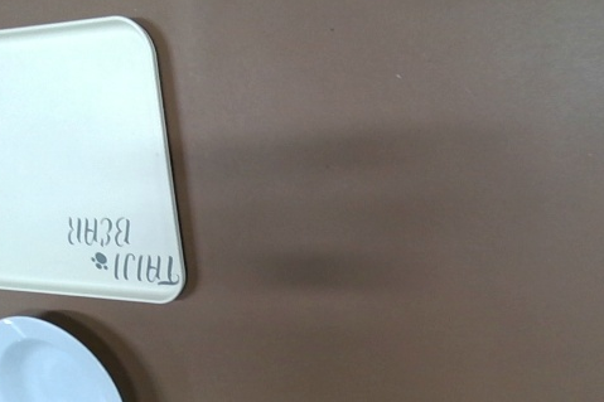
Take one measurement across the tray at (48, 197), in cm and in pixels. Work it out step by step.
Real span ~ 27.6 cm
Opposite edges: (52, 24), (52, 292)
Span in the image = 292 - 24 = 268 px
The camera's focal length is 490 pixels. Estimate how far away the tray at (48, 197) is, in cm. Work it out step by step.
Distance = focal length * real span / span in the image = 490 * 27.6 / 268 = 50.5 cm
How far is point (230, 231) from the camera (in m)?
0.456
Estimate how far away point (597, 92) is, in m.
0.333
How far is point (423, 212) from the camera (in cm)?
39.5
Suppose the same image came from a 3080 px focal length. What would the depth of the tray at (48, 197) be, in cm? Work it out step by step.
Distance = focal length * real span / span in the image = 3080 * 27.6 / 268 = 317.2 cm
